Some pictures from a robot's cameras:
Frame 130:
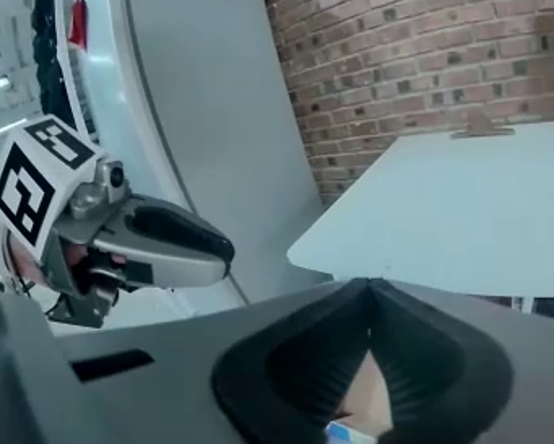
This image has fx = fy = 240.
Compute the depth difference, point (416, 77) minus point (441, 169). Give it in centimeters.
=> About 14 cm.
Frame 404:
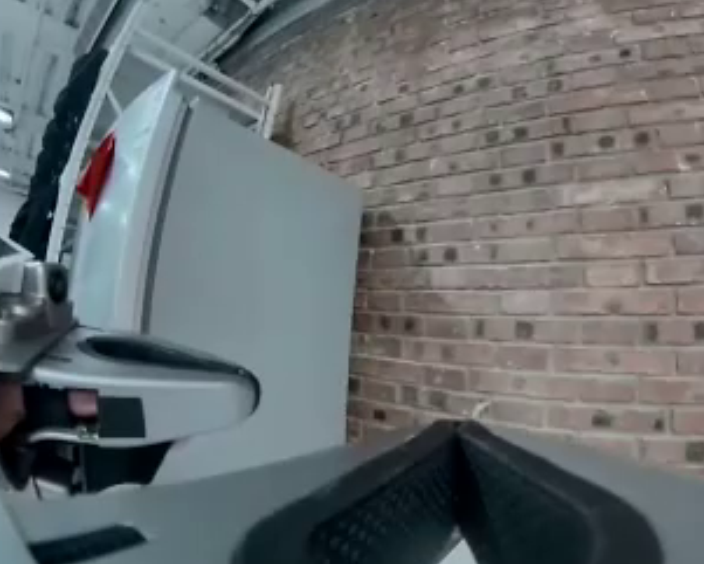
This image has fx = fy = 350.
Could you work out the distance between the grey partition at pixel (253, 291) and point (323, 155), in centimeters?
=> About 68 cm.
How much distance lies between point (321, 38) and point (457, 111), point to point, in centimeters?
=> About 90 cm.
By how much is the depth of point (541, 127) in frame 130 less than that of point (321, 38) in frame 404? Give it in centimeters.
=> 103 cm.
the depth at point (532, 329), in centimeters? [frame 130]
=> About 4 cm.
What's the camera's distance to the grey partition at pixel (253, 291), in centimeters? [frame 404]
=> About 71 cm.
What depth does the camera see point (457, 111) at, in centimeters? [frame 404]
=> About 87 cm.
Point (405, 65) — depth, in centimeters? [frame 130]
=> About 57 cm.
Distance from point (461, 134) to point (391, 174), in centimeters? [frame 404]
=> About 24 cm.
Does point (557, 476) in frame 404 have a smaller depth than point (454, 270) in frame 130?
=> Yes.
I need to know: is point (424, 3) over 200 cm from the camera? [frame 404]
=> No.
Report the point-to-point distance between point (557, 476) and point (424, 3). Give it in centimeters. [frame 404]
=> About 141 cm.
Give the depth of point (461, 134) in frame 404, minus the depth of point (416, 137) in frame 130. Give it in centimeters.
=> 20 cm.
